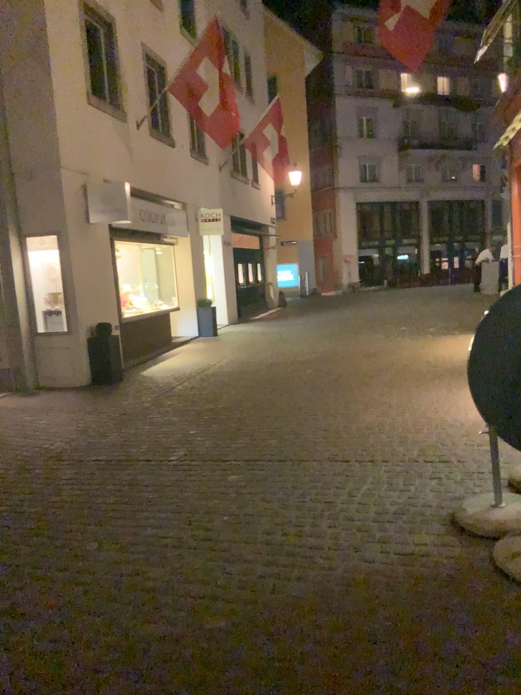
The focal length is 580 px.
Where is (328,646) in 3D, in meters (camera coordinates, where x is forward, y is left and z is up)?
(2.28, -0.27, -1.21)

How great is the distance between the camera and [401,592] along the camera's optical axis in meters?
2.56

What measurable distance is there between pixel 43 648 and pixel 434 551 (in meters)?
1.87

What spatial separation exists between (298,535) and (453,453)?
1488 mm

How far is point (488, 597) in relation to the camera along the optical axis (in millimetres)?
2457

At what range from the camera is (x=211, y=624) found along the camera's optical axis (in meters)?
2.51

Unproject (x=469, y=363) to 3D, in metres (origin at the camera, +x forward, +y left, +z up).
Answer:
(3.05, -1.11, -0.13)

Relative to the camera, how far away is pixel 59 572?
10.4 feet

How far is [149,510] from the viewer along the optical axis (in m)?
3.87

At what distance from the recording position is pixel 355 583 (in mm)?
2672

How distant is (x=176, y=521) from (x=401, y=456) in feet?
5.61

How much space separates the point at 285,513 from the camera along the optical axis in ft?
11.7

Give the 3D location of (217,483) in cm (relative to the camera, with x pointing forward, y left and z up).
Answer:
(423, 31, -105)

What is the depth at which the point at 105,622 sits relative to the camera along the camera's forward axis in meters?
2.64

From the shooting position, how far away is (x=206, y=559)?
10.2 feet
